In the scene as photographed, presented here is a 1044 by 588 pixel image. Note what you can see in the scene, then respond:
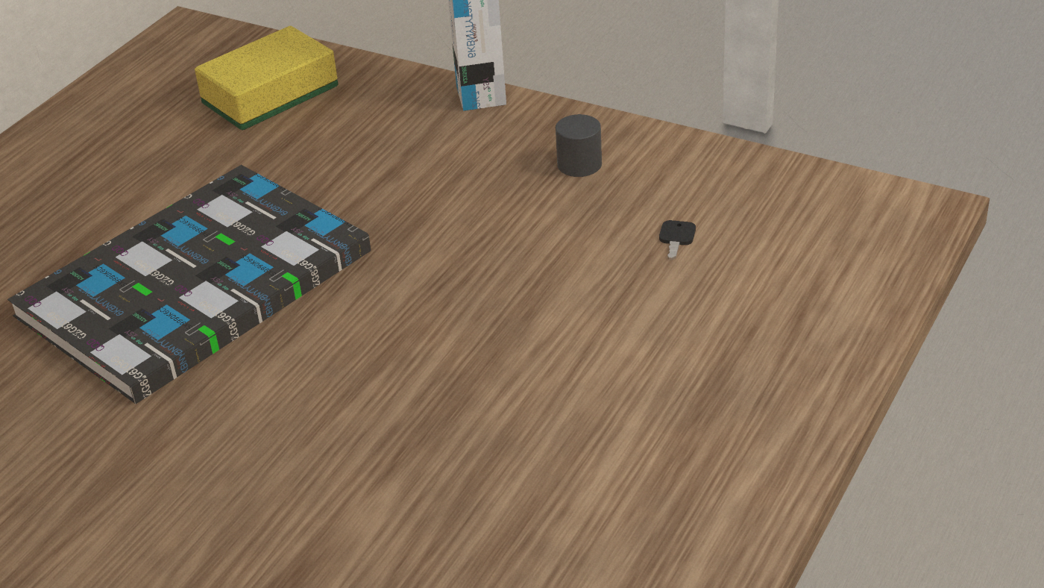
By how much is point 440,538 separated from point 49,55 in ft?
7.984

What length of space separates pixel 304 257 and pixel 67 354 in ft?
0.648

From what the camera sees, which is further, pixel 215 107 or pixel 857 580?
pixel 857 580

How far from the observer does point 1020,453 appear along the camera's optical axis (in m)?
2.187

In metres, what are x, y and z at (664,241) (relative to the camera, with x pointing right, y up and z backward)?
(0.116, 0.043, -1.288)

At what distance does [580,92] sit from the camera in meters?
2.987

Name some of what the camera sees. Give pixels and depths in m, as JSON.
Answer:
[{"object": "cylinder", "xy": [579, 145], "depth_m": 1.349}, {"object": "book", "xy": [188, 280], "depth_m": 1.258}]

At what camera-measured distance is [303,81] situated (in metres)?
1.480

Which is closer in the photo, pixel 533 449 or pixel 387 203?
pixel 533 449

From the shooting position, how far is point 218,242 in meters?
1.296

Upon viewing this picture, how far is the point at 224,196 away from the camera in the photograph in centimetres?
134.7

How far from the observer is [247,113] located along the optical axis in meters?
1.454

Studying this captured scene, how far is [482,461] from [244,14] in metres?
2.372

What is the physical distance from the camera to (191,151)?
143.8cm

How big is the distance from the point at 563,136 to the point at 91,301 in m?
0.411

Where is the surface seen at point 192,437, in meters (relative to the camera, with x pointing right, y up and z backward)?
(-0.236, -0.103, -1.142)

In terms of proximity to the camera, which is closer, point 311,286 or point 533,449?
point 533,449

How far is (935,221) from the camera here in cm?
129.1
